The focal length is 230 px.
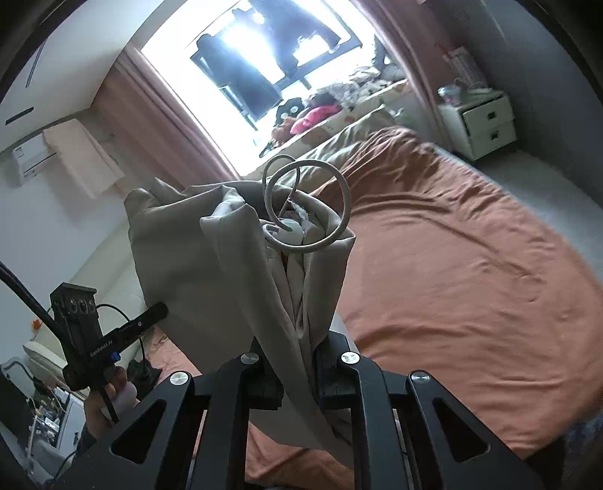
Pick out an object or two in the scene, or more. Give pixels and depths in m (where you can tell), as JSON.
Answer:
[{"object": "looped drawstring", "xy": [332, 225]}, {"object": "brown bedspread", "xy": [452, 283]}, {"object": "garment", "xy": [176, 264], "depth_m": 0.143}]

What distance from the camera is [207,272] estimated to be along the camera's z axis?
139 millimetres

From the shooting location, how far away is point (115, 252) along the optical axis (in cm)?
130.1

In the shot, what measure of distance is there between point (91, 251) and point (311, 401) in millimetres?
1708

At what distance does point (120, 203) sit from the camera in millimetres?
1434

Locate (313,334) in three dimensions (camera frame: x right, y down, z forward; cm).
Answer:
(0.7, 3.2, 9.3)

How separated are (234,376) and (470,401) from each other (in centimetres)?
31.6

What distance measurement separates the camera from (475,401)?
0.197m

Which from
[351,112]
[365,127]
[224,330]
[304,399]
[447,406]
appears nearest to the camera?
[447,406]

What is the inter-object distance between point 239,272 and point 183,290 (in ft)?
0.287

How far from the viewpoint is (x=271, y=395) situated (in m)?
0.070

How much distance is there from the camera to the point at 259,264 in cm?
8.0

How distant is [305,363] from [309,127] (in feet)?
6.023

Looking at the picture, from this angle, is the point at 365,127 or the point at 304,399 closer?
the point at 304,399

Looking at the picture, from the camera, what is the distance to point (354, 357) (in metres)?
0.080

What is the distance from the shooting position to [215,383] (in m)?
0.067

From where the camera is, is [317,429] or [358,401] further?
[317,429]

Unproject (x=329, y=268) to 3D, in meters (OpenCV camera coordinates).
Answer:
(0.013, 0.006, 0.094)
